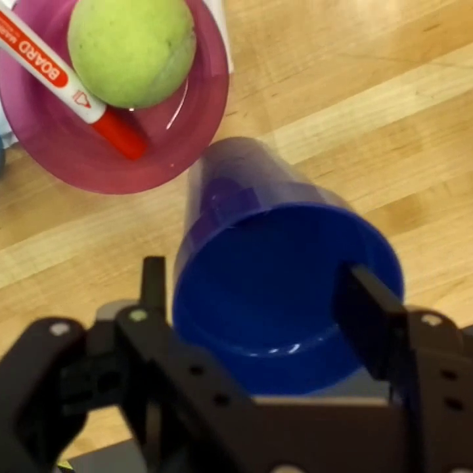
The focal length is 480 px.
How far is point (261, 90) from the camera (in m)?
0.292
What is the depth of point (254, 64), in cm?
28.6
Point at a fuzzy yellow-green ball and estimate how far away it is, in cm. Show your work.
Position in the image: (131, 52)
Opposite edges: (69, 55), (194, 55)
Size in the image = 194 − 69 = 125 px
Actual size ≈ 6.0 cm
Distance = focal length × actual size / size in the image = 480 × 6.0 / 125 = 23.0 cm
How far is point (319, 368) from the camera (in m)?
0.205
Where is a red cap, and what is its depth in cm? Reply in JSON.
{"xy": [122, 134], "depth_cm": 27.6}
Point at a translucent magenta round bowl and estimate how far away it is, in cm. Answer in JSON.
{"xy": [77, 161], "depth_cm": 27.9}
